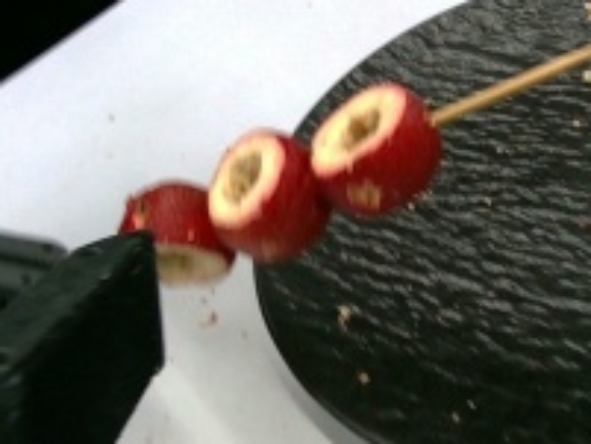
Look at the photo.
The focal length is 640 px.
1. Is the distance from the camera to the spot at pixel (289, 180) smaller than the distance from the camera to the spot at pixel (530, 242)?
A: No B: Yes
B
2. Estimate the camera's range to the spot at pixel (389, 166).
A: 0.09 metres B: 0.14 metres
B
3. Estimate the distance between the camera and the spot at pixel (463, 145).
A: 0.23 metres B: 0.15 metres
A
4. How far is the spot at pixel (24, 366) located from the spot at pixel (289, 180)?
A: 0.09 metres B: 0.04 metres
A
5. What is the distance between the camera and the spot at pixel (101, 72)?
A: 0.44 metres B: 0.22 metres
A
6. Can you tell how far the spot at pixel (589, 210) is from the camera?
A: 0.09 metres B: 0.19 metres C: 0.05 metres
B
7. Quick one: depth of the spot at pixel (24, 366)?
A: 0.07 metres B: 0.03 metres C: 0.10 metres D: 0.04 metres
A
